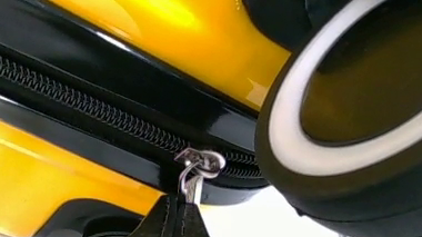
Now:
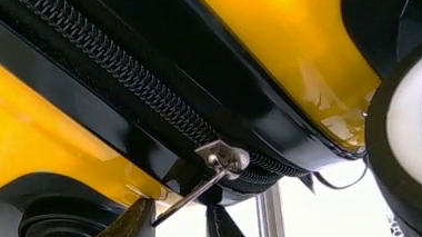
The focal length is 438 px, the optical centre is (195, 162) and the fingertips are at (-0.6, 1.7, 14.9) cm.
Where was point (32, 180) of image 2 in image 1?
[71, 207]
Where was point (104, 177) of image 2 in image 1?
[121, 195]
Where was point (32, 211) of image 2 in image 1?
[87, 233]
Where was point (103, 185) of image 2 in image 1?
[122, 201]
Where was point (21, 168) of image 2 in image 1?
[59, 198]
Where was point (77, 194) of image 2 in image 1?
[114, 213]
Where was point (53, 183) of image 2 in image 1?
[87, 206]
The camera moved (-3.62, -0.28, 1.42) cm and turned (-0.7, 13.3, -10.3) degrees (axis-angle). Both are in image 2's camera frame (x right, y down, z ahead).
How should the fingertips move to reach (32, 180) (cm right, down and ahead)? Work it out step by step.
Match in image 1: (71, 207)
Lens distortion: small
Corrected for the turn = (71, 207) rotated by (0.7, -13.3, 10.3) degrees = (-55, 171)
Disparity in x = -55 - 32 = -87 px
Pixels from centre = -55 - 195 = -250 px
Depth = (focal length × move right - pixels from centre × move ahead) / disparity = (438 × (-3.62) - (-250) × 1.42) / (-87) = (-1585.56 - (-355)) / (-87) = -1230.56 / (-87) = 14.1 cm
Right of the camera = (x - centre x) × depth / focal length = (32 - 195) × 14.1 / 438 = -5.2 cm
Down from the camera = (y - centre y) × depth / focal length = (180 - 162) × 14.1 / 438 = 0.6 cm
From the fingertips = (right, down, depth) - fingertips = (-5.2, 0.6, 14.1) - (-0.6, 1.7, 14.9) = (-4.6, -1.1, -0.8) cm
If I closed now, would that point be between the fingertips? maybe
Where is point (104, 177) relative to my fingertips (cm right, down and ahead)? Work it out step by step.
Match in image 1: (121, 195)
Lens distortion: small
Corrected for the turn = (121, 195) rotated by (0.7, -13.3, 10.3) degrees = (6, 167)
Disparity in x = 6 - 104 = -98 px
Pixels from centre = 6 - 195 = -189 px
Depth = (focal length × move right - pixels from centre × move ahead) / disparity = (438 × (-3.62) - (-189) × 1.42) / (-98) = (-1585.56 - (-268.38)) / (-98) = -1317.18 / (-98) = 13.4 cm
Right of the camera = (x - centre x) × depth / focal length = (104 - 195) × 13.4 / 438 = -2.8 cm
Down from the camera = (y - centre y) × depth / focal length = (177 - 162) × 13.4 / 438 = 0.5 cm
From the fingertips = (right, down, depth) - fingertips = (-2.8, 0.5, 13.4) - (-0.6, 1.7, 14.9) = (-2.2, -1.2, -1.5) cm
If I closed now, would that point be between the fingertips? no
